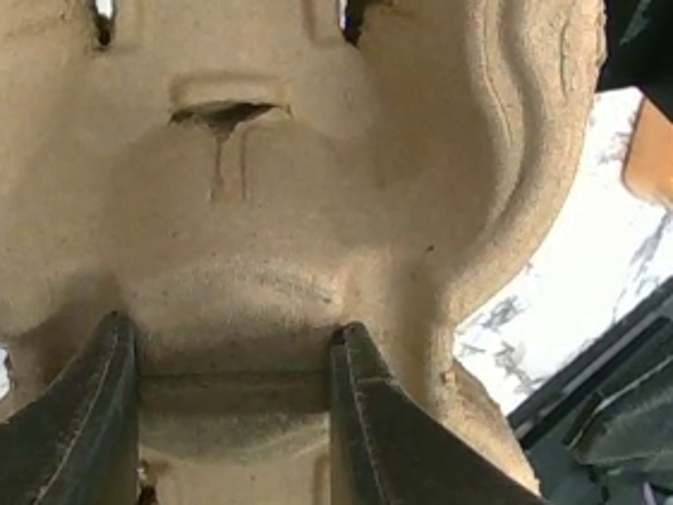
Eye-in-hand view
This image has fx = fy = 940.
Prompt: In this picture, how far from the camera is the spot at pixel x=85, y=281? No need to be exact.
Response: 15 centimeters, roughly.

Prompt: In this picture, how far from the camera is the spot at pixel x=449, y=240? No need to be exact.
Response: 15 centimeters, roughly.

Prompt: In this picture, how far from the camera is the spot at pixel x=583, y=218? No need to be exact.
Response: 55 centimeters, roughly.

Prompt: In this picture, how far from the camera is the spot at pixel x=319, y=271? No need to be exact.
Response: 15 centimeters, roughly.

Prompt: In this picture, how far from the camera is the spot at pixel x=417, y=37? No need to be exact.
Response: 15 centimeters, roughly.

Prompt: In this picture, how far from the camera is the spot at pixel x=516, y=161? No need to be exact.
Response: 14 centimeters, roughly.

